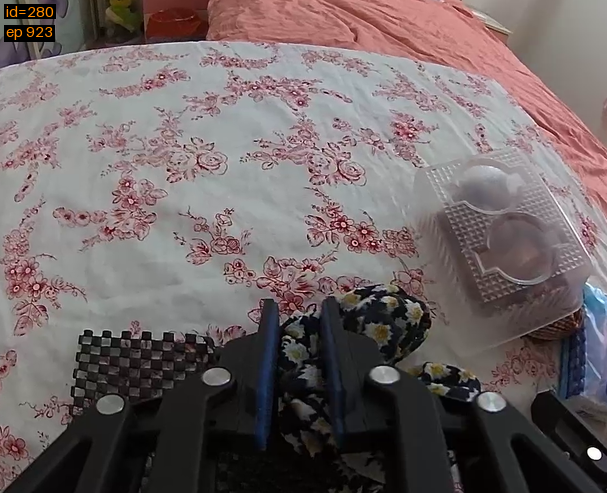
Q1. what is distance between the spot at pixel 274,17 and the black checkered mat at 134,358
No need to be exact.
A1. about 118cm

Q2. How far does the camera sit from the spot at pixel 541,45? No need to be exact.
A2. about 210cm

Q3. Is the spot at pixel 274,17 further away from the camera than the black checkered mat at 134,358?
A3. yep

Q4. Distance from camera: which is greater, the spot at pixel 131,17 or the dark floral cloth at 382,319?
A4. the spot at pixel 131,17

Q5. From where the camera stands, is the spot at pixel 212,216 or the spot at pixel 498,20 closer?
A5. the spot at pixel 212,216

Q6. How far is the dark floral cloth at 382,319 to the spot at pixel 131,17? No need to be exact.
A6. about 224cm

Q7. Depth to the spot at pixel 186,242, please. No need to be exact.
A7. about 15cm

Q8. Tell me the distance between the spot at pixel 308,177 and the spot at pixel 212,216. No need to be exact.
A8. about 6cm

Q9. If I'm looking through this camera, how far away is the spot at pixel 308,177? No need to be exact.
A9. about 19cm

